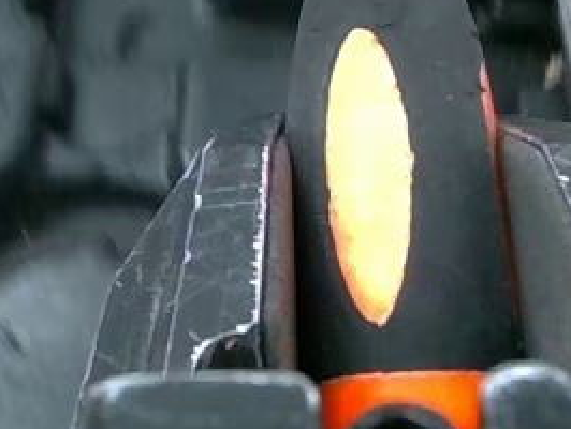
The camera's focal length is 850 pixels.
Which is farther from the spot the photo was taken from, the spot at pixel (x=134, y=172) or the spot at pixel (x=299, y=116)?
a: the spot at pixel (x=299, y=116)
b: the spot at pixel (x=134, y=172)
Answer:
b
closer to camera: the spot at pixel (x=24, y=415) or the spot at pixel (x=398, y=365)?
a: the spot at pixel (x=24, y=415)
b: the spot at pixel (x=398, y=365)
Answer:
b
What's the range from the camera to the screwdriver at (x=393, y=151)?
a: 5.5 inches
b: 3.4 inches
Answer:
b
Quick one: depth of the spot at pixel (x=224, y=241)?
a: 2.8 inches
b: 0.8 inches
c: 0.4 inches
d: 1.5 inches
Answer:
a
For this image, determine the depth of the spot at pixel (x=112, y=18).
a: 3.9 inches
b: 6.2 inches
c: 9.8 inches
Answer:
b
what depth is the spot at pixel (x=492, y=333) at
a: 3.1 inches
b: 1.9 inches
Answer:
a
